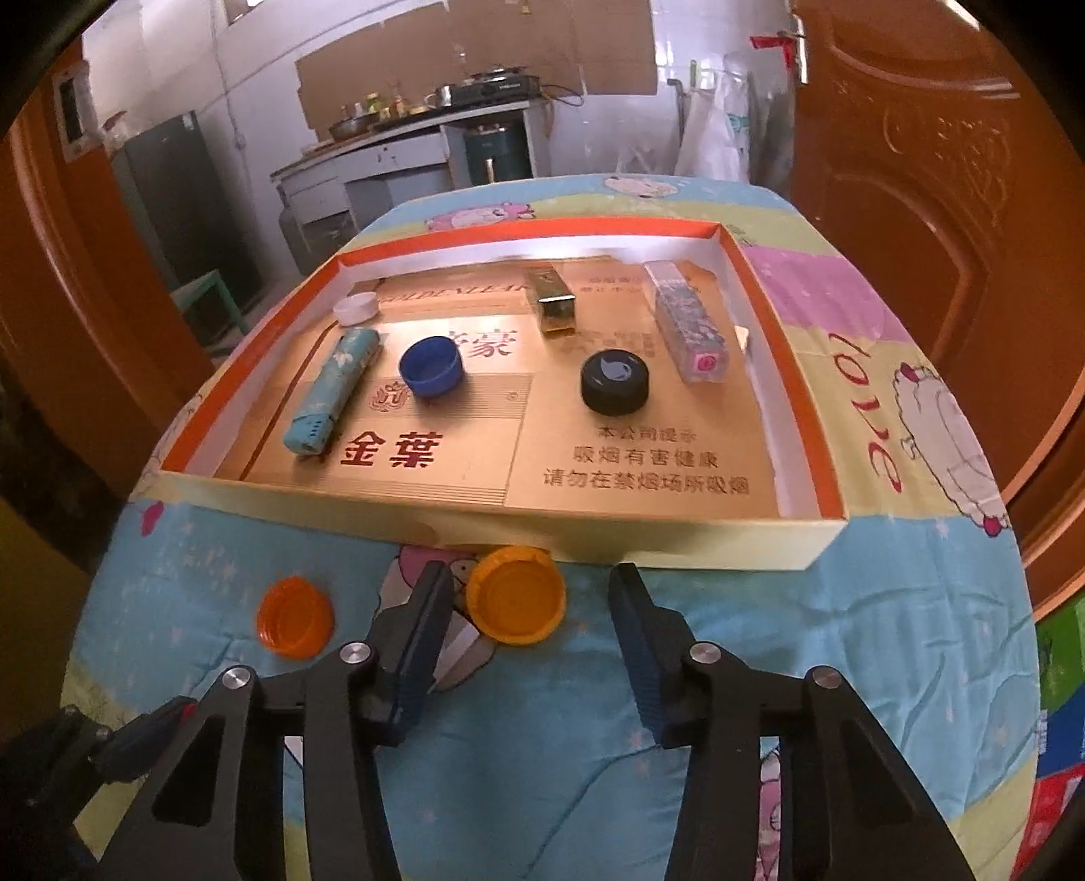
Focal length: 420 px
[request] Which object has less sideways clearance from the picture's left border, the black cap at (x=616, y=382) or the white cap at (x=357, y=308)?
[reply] the white cap
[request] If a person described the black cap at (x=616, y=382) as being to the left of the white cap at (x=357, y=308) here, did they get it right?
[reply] no
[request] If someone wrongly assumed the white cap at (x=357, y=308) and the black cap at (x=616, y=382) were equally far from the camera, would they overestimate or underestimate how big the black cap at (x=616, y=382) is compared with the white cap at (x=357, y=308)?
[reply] overestimate
